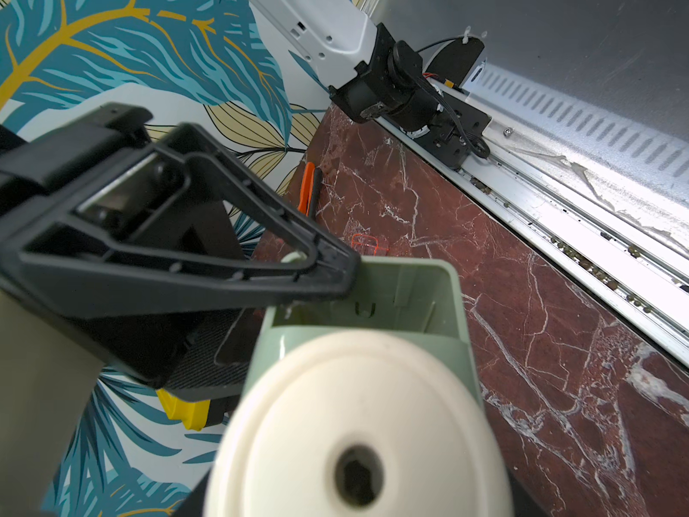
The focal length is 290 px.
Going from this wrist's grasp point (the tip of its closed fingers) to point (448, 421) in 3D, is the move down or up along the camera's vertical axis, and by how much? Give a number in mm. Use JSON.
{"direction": "up", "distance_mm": 22}

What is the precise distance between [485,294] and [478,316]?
0.025 m

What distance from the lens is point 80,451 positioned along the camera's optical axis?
1.906ft

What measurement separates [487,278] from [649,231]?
0.457ft

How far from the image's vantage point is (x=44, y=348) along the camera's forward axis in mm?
100

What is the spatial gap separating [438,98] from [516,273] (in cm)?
22.4

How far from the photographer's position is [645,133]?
0.799ft

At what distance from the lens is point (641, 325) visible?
232 mm

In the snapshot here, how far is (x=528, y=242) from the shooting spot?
0.309 m

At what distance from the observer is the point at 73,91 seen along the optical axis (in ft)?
1.584

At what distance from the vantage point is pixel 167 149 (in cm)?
9.7

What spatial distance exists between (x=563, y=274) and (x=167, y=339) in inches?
13.07

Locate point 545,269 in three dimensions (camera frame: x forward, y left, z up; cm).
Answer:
(28.7, -20.6, -1.1)

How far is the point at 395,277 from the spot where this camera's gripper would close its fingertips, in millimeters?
46

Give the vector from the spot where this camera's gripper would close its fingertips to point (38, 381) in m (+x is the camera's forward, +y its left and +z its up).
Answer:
(0.001, 0.101, 0.013)

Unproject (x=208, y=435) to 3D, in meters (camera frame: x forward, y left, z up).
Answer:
(0.712, 0.324, -0.398)

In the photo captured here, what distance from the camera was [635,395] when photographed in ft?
0.750

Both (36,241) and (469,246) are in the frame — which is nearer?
(36,241)

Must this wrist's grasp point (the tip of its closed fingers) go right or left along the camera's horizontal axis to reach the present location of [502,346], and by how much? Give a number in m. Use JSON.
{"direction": "right", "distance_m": 0.167}

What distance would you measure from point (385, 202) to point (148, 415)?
2.288 feet

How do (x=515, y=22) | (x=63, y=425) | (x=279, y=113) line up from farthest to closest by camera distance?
(x=279, y=113), (x=515, y=22), (x=63, y=425)

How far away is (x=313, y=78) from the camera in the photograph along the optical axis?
63.2 cm

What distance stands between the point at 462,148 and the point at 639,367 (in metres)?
0.272

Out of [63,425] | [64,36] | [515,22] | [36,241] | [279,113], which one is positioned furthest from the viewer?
[279,113]

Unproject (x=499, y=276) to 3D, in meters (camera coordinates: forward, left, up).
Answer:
(0.318, -0.175, -0.019)

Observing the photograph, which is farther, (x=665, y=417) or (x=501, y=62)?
(x=501, y=62)

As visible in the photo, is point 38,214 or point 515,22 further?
point 515,22
